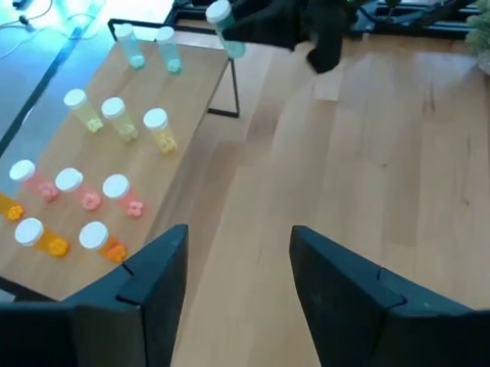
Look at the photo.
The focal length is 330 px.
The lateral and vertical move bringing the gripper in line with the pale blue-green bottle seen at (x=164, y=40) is 72mm left and 90mm up.
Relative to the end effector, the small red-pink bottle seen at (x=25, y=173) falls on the left.
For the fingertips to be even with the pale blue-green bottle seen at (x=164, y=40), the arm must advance 388mm.
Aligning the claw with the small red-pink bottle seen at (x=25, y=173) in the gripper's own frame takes 216mm left and 55mm down.
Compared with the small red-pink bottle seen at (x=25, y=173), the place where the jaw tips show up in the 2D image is lower.
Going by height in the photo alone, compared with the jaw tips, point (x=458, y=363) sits lower.
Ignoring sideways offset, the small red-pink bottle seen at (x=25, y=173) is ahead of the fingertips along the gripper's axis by 251mm.
